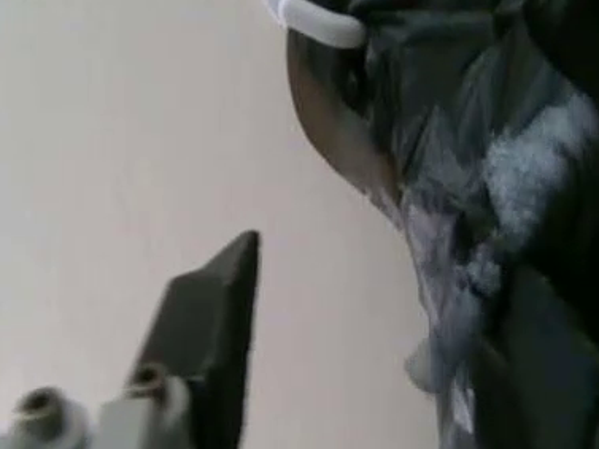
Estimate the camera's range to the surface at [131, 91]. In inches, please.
roughly 10.2 in
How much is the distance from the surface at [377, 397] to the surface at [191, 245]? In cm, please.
roughly 11.7 cm
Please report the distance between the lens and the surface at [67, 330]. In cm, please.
roughly 41.1 cm
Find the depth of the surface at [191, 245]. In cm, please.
roughly 28.6 cm
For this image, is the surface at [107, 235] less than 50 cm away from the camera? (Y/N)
Y
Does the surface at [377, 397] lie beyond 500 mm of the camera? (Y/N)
N
